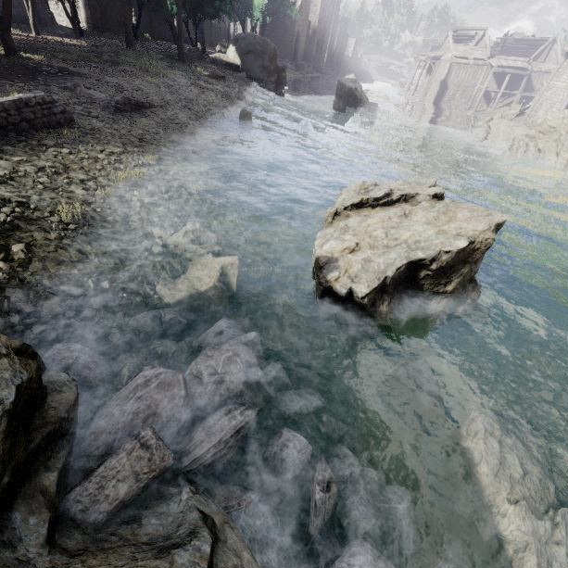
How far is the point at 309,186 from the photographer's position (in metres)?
11.3

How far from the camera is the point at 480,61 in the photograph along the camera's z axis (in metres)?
41.1

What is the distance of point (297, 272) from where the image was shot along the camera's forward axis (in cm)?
692

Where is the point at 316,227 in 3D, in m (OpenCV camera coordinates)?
(0.93, -1.64, 8.64)

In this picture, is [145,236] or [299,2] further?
[299,2]

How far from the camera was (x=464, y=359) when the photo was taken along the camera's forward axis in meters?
5.75

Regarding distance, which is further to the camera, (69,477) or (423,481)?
(423,481)

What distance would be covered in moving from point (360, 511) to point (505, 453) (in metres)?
2.14

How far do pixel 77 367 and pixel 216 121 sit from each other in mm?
12423

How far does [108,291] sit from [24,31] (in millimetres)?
28306

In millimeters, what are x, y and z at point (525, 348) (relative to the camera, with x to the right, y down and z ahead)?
(5059, 1362, 6233)

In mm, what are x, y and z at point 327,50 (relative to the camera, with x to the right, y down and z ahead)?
(9027, -48739, 62890)

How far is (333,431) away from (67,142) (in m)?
8.59

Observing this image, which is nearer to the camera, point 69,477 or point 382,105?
point 69,477

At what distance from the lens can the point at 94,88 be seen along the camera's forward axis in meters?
10.6

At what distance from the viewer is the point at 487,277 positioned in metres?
8.41

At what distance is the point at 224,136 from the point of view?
11905mm

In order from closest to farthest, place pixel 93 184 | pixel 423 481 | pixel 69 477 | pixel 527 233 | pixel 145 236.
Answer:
1. pixel 69 477
2. pixel 423 481
3. pixel 145 236
4. pixel 93 184
5. pixel 527 233

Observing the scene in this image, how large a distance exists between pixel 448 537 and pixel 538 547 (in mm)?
858

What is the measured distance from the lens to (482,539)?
348 cm

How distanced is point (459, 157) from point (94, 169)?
81.4 feet

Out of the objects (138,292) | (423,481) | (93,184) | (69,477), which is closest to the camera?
(69,477)

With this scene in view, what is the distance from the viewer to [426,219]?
5.21 metres
